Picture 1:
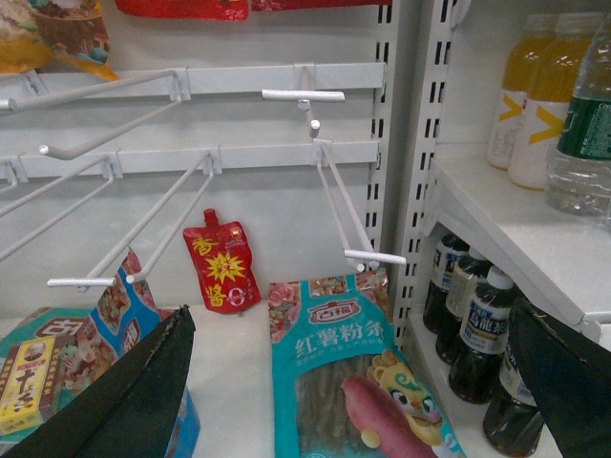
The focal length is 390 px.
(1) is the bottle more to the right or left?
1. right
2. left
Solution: 1
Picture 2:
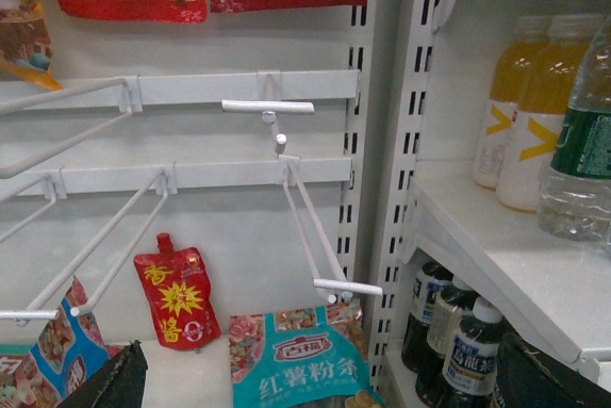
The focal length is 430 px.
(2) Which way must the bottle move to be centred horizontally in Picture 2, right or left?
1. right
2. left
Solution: 2
